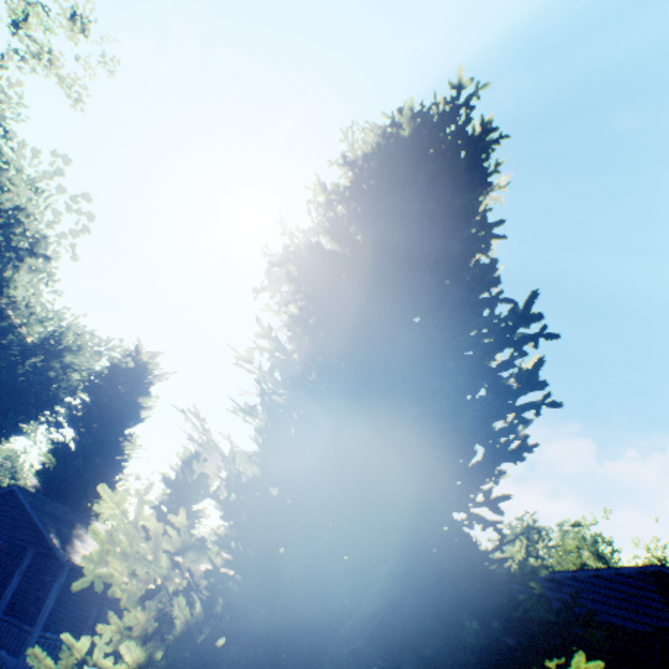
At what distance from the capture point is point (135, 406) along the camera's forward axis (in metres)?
33.1

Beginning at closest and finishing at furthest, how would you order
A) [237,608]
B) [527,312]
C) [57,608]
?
[237,608] < [527,312] < [57,608]

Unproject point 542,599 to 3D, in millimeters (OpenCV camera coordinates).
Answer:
(2058, 2653, 4664)

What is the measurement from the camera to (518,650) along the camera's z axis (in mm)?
5456

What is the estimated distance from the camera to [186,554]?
5.81 m

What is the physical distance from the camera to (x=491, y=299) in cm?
779

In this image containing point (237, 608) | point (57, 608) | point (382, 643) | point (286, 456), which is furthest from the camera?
point (57, 608)

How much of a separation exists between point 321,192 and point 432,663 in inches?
317

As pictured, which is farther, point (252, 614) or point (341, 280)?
point (341, 280)

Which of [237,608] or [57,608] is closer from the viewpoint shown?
[237,608]

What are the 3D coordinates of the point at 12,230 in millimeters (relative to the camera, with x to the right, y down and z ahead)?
(-21085, -6774, 29382)

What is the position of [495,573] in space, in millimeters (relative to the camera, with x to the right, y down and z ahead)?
(2219, 3326, 6459)

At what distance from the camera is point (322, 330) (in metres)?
7.45

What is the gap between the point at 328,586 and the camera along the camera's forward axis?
21.2 ft

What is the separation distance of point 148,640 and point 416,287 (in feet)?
24.0

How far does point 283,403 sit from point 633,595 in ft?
53.0

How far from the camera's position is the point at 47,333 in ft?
95.6

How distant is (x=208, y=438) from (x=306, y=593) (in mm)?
3001

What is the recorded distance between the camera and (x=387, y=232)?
8420mm

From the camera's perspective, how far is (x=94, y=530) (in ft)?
21.1

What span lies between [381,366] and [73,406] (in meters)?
29.5

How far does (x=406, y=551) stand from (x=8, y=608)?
26692mm
